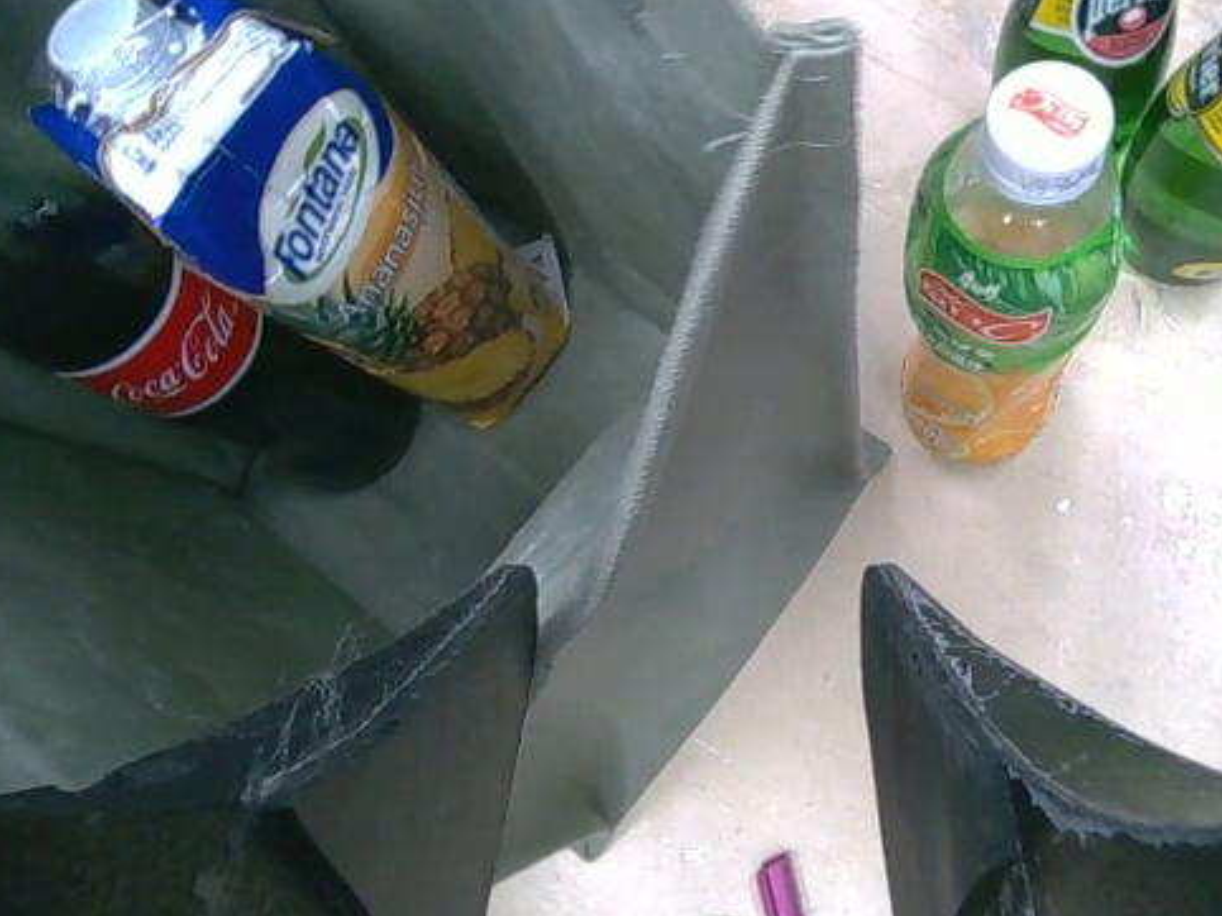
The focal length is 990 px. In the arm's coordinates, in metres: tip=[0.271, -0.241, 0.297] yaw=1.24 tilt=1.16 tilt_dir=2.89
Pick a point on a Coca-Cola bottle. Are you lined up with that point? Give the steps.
Coca-Cola bottle: pixel (77, 289)
Going straight down, the gripper lands at: (845, 694)
Gap right in the image: about -0.213 m
Gap up in the image: about 0.109 m
Image right, in the arm's axes = (cos(yaw), sin(yaw)) = (cos(1.24), sin(1.24)) = (0.325, 0.946)
Image up, in the arm's axes = (-sin(yaw), cos(yaw)) = (-0.946, 0.325)
Move = gap right * image right + gap up * image up = -0.213 * (0.325, 0.946) + 0.109 * (-0.946, 0.325) = (-0.172, -0.166) m
Goal = tip + move = (0.271, -0.241) + (-0.172, -0.166) = (0.099, -0.407) m
Distance to move = sqrt((-0.172)^2 + (-0.166)^2) = 0.239 m
Lined up (within 0.02 m)? 0.239 >= 0.02, so no
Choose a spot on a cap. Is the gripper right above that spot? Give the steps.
Cap: pixel (1051, 112)
Going straight down, the gripper lands at: (845, 694)
Gap right in the image: about 0.070 m
Gap up in the image: about 0.119 m
Image right, in the arm's axes = (cos(yaw), sin(yaw)) = (cos(1.24), sin(1.24)) = (0.325, 0.946)
Image up, in the arm's axes = (-sin(yaw), cos(yaw)) = (-0.946, 0.325)
Move = gap right * image right + gap up * image up = 0.070 * (0.325, 0.946) + 0.119 * (-0.946, 0.325) = (-0.090, 0.105) m
Goal = tip + move = (0.271, -0.241) + (-0.090, 0.105) = (0.181, -0.136) m
Distance to move = sqrt((-0.090)^2 + 0.105^2) = 0.138 m
Lined up (within 0.02 m)? 0.138 >= 0.02, so no
